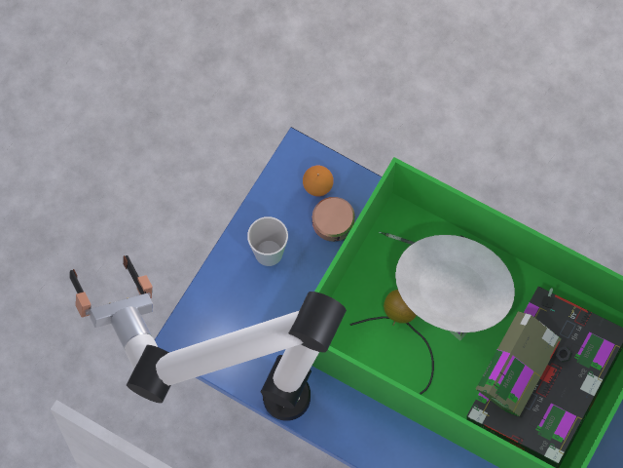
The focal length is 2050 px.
Along the camera's viewing axis, point [79, 251] is 4.90 m out.
The distance between the lens and the plate @ [455, 283] is 3.93 m.
The camera is separated from point [236, 179] by 4.97 m.
The distance from the camera to the cup @ [268, 240] is 4.07 m.
Of the pair point [554, 368] and point [384, 161], the one farther out is point [384, 161].
As the crow flies, the can @ [333, 218] to the cup @ [268, 240] is 0.14 m.
The estimated depth of point [495, 260] from the camera is 3.96 m.
The can @ [333, 218] is at a depth of 4.06 m.
